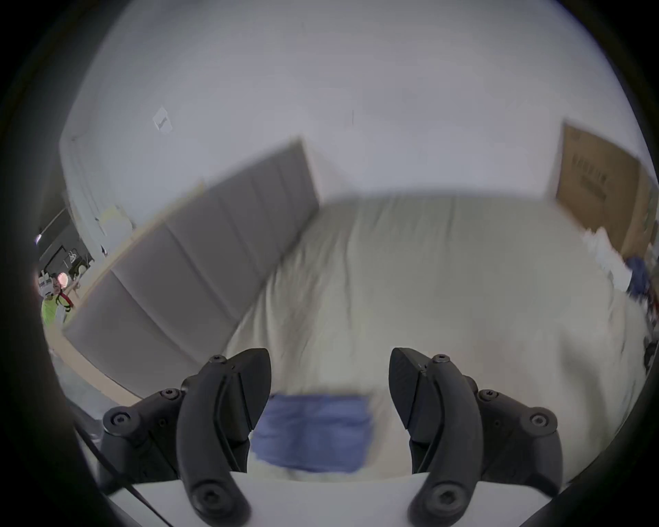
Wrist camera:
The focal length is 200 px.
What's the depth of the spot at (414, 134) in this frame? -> 740mm.
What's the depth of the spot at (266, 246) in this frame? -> 658mm.
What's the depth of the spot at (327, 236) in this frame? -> 813mm.
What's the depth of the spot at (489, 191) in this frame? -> 769mm.
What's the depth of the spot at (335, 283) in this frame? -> 581mm.
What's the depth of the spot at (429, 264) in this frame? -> 540mm.
